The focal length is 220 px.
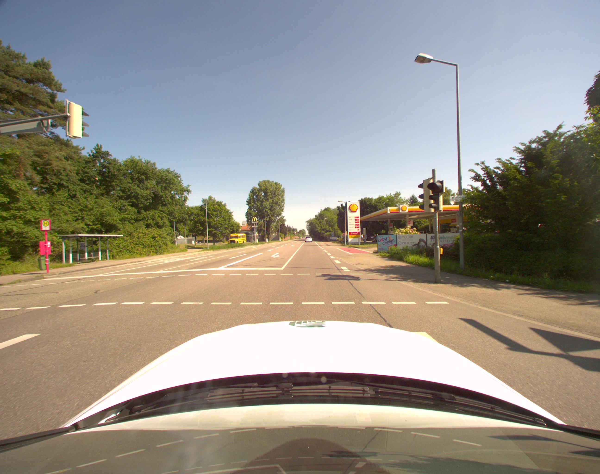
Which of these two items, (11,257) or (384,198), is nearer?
(11,257)

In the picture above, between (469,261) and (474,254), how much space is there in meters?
0.55

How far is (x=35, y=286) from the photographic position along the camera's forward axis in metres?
9.21

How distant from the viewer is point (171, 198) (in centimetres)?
3741

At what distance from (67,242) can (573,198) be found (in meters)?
32.3

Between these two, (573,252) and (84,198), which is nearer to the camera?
(573,252)

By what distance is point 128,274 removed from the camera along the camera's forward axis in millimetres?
10802

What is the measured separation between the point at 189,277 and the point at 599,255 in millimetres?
13201

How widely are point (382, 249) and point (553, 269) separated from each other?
12.9 metres

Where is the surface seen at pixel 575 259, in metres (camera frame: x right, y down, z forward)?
(8.10, 0.70, 6.71)

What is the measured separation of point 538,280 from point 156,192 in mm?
39332

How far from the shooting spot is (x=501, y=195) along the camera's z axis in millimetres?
8407

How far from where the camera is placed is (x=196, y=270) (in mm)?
10649

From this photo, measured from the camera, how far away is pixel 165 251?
27276 millimetres

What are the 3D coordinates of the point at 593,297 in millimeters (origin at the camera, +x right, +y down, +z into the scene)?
(6832, 1431, 5301)

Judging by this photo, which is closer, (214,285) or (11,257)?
(214,285)

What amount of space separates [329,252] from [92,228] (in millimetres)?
24352

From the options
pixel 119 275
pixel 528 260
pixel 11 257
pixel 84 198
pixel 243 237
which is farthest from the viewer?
pixel 243 237

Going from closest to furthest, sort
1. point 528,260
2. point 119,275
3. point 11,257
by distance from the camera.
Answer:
1. point 528,260
2. point 119,275
3. point 11,257

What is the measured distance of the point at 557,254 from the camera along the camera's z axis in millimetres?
7085

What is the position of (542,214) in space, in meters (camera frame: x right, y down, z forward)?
(7.80, -0.68, 7.33)

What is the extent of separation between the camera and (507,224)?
8145mm

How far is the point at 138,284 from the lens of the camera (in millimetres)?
7749
